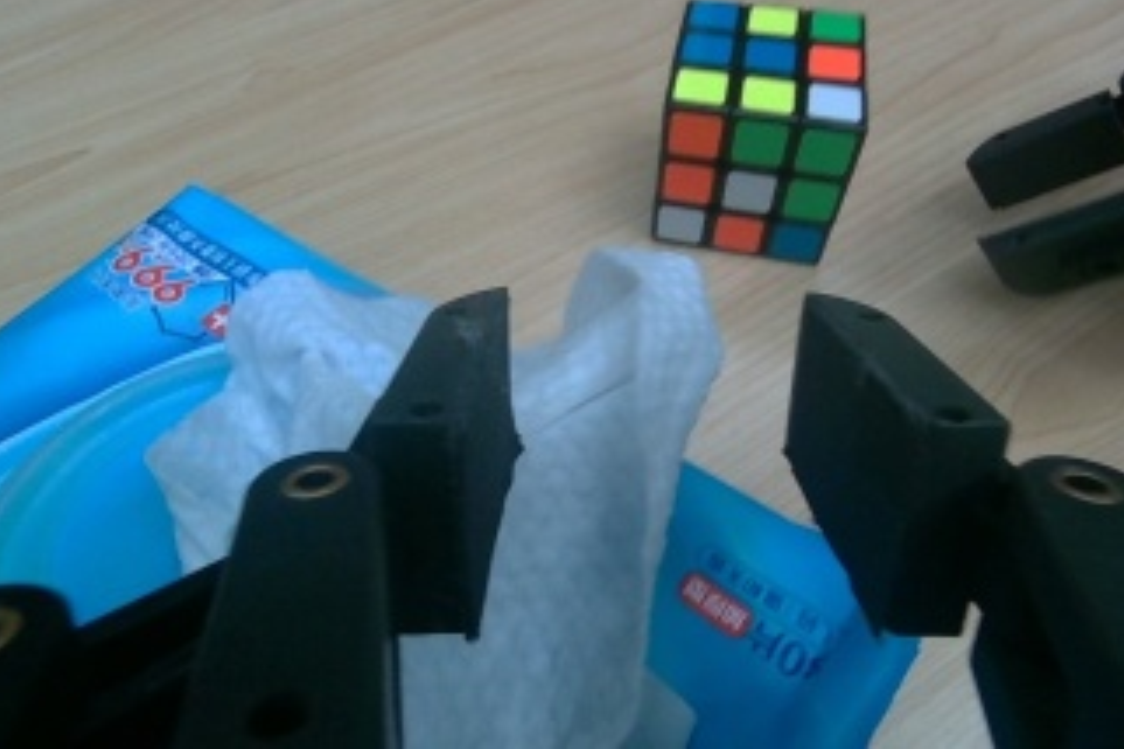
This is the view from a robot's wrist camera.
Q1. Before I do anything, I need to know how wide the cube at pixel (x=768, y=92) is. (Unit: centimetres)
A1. 5

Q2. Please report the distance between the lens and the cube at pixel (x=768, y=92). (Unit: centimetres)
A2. 21

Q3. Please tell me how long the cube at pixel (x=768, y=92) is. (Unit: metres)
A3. 0.08

